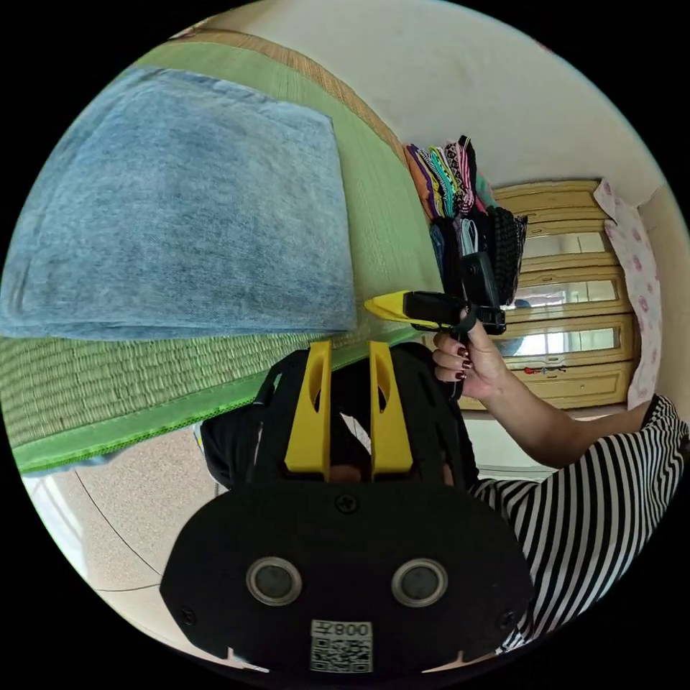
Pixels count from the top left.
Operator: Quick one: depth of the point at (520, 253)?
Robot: It's about 58.7 centimeters away.
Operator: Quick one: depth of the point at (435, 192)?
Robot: It's about 69.5 centimeters away.
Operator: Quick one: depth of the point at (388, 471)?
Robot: It's about 6.1 centimeters away.
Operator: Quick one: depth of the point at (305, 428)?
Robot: It's about 7.4 centimeters away.
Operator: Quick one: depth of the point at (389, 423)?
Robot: It's about 7.6 centimeters away.
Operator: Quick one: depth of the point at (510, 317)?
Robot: It's about 134.3 centimeters away.
